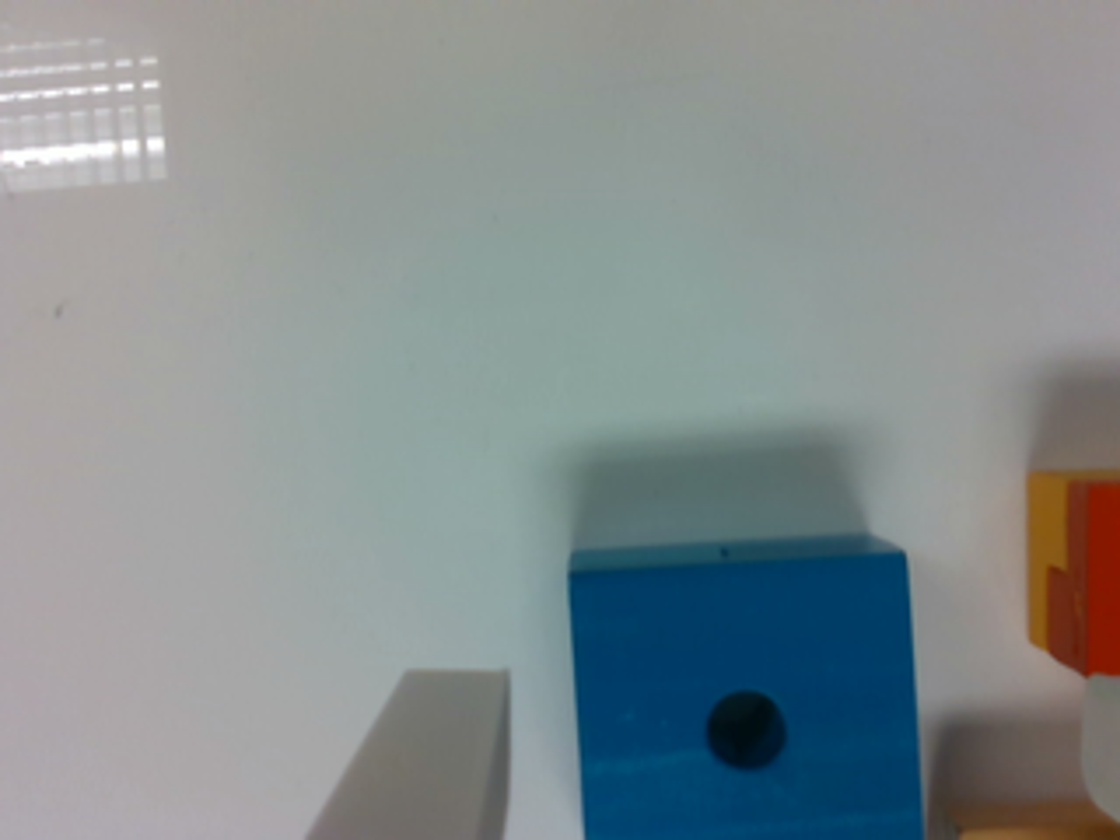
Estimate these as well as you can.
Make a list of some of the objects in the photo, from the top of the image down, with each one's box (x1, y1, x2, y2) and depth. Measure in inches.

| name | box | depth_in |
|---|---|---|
| orange wooden block | [1029, 469, 1120, 651] | 9.4 |
| blue block with hole | [570, 536, 924, 840] | 8.7 |

